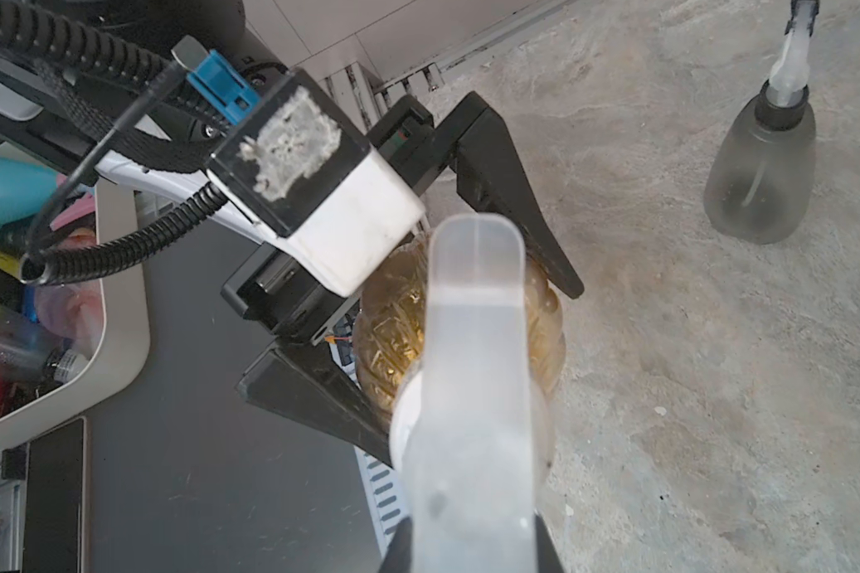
- How far do the arm's fingertips sit from the white-and-black spray nozzle at (786, 82)?
- ~37.7cm.
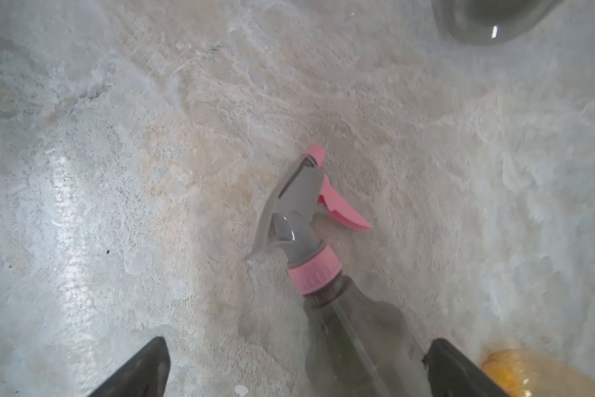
- How far do the arm's fingertips sit from the grey-and-pink spray nozzle at (291, 230)?
- ~7.0cm.
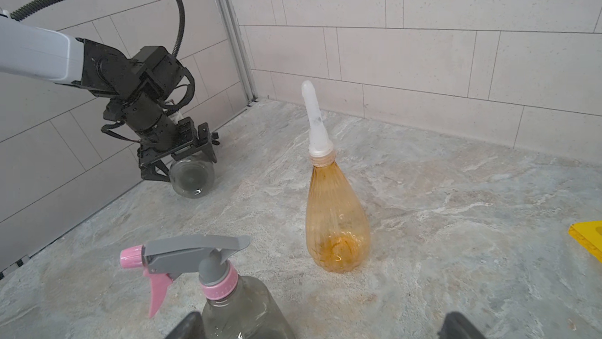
- How far do the arm's fingertips sit from the grey-and-pink spray nozzle at (170, 257)?
- ~18.8cm.
